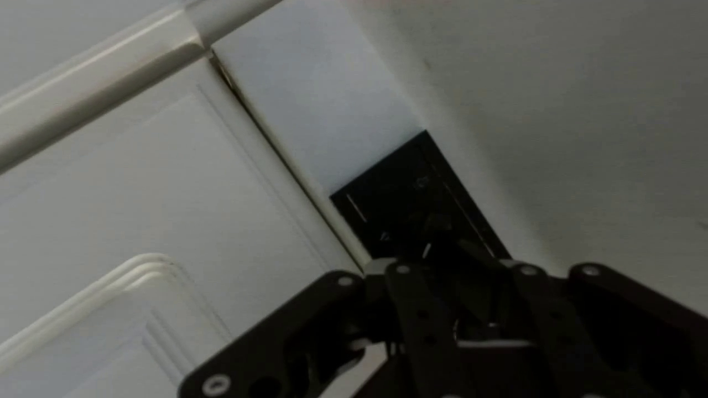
**How far is the black control panel at (387, 187) away from the point at (156, 250)? Use metres.**
0.097 meters

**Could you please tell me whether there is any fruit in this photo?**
No, there is no fruit to be seen in this photo.

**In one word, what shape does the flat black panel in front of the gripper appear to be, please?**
Rectangular

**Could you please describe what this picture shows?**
A dark mechanical gripper reaches toward a black panel on a pale surface, beside what looks like a white panelled door or cabinet front with raised moulding.

